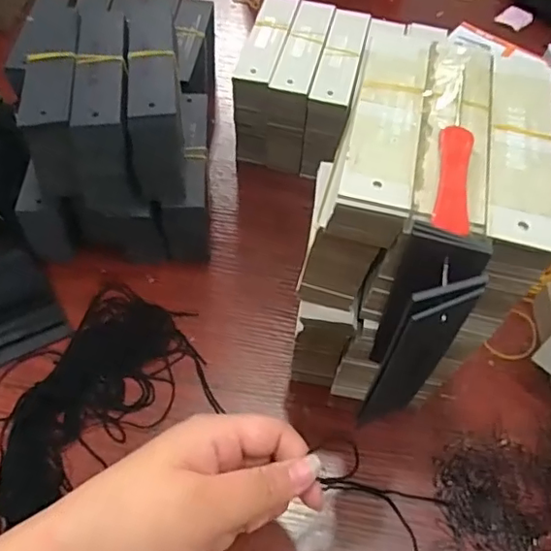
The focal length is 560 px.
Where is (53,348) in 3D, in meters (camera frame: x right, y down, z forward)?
(-0.170, 0.056, 0.428)

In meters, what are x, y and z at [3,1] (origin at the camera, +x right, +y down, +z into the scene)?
(-0.304, -0.306, 0.625)

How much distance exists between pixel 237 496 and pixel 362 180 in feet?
0.499

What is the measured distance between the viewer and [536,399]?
42.0cm

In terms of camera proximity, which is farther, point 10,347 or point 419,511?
point 10,347

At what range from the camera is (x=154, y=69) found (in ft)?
1.290

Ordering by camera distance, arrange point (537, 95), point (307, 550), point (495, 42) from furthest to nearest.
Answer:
point (495, 42), point (307, 550), point (537, 95)

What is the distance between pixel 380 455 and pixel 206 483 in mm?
177

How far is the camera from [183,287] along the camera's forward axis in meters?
0.468

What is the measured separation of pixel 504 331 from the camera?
0.450m

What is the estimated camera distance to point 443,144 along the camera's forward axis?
26.0 centimetres

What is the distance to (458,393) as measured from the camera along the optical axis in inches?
16.63

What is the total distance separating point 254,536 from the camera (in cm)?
36.5

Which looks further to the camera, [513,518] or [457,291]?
[513,518]

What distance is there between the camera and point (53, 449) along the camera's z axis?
0.385 meters

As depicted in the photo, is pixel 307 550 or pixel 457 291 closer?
pixel 457 291

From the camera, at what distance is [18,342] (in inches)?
16.84

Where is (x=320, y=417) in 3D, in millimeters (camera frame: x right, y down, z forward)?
(33, 104, 409)

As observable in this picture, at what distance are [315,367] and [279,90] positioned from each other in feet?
0.745

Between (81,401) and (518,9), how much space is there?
2.274 ft

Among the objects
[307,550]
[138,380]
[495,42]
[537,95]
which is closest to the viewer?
[537,95]

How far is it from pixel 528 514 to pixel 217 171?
38.1 centimetres

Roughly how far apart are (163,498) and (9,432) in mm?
201
